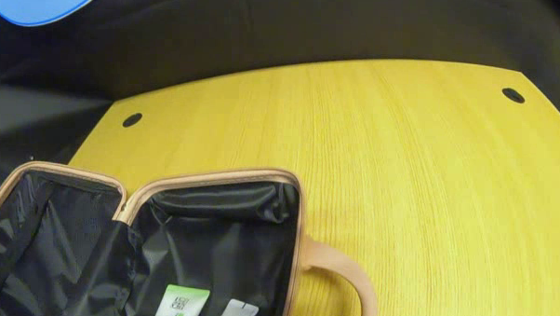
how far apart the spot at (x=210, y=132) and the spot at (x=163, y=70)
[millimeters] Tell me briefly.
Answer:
About 233 mm.
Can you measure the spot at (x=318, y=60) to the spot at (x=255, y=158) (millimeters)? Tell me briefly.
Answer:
They're about 328 mm apart.
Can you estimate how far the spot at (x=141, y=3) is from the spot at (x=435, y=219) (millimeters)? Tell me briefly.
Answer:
Around 603 mm.
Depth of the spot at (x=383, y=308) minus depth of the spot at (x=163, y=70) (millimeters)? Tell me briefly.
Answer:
Just about -349 mm.
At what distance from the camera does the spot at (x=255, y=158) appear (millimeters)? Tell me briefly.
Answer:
Close to 459 mm.
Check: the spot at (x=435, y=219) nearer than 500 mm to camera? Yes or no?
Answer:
yes
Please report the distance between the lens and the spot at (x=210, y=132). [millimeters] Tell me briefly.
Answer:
Looks like 529 mm.
